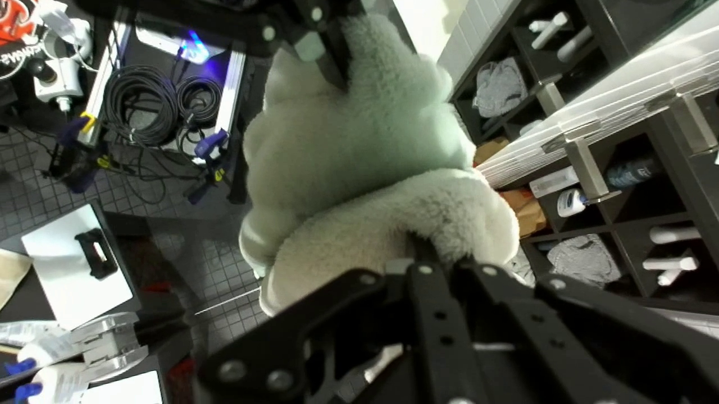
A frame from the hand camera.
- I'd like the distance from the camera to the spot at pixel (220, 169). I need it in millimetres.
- 930 millimetres
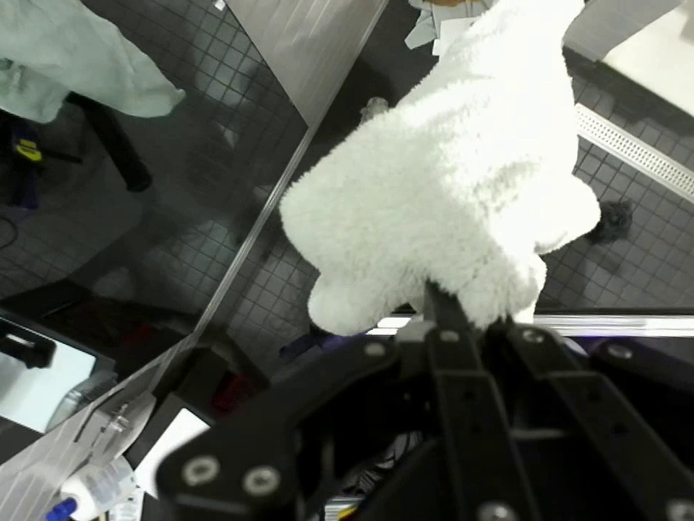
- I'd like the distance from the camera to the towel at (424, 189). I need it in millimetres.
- 160 millimetres
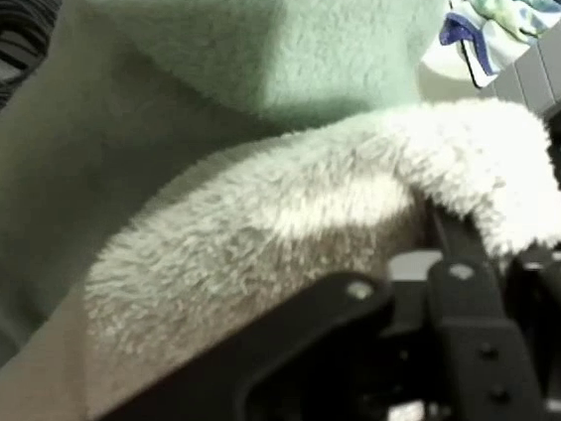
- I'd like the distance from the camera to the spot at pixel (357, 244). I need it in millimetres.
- 155 millimetres
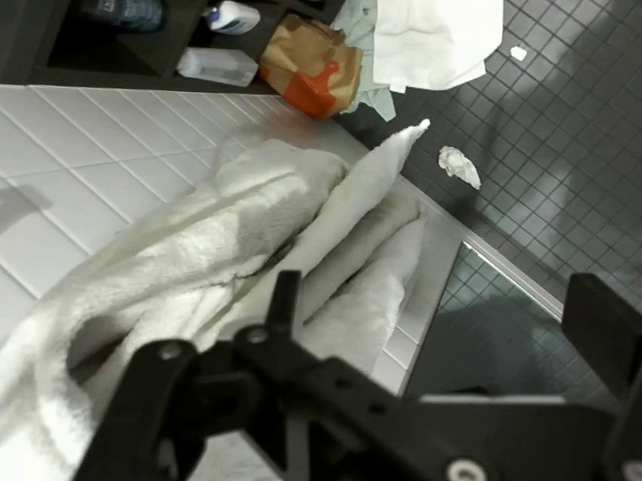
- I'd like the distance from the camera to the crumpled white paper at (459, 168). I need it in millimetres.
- 1404 millimetres
